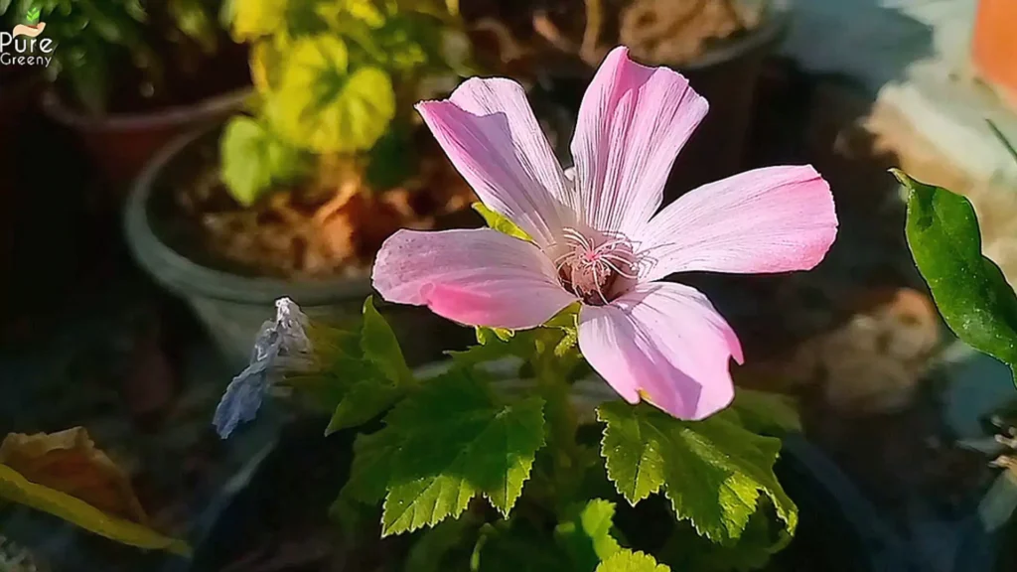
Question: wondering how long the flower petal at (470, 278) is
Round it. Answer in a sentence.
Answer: It's 0.03 m long.

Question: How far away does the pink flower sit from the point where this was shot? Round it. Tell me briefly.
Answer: About 0.30 m.

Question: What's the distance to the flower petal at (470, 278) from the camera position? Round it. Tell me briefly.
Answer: About 0.27 m from the camera.

